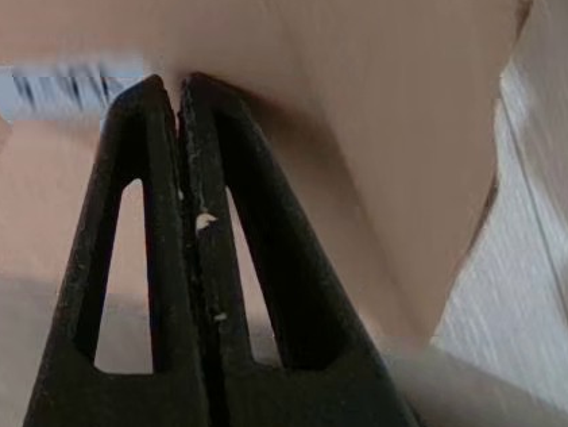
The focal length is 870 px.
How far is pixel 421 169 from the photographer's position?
0.486ft

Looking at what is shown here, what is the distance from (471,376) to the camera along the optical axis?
40.5 cm

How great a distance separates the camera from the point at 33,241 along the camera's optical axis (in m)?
0.182

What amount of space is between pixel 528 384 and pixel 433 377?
40mm

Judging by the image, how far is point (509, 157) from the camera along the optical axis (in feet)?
0.964

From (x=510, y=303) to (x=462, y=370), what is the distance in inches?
2.25

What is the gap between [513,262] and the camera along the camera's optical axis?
1.117 ft

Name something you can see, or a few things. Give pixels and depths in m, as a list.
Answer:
- label [61,88]: 0.141 m

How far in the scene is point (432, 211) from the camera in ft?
0.509

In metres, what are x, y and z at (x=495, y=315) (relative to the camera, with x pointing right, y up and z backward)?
(0.079, -0.039, -0.367)

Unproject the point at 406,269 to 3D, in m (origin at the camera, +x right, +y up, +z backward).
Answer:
(0.019, -0.009, -0.150)

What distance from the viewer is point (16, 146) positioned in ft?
0.525

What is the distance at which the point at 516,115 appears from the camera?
288 mm
